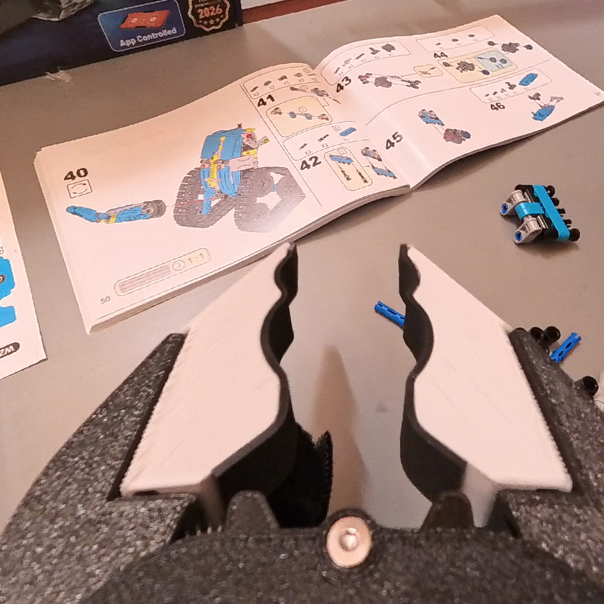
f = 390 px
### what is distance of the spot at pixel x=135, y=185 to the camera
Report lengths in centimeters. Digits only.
24.0

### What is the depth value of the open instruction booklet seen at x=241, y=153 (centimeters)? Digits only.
24.0

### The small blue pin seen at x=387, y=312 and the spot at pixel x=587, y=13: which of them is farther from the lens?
spot at pixel x=587, y=13

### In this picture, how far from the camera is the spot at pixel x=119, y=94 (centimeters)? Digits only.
28.0

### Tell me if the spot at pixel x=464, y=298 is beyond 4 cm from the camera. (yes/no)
yes

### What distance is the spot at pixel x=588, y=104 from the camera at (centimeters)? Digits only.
25.2

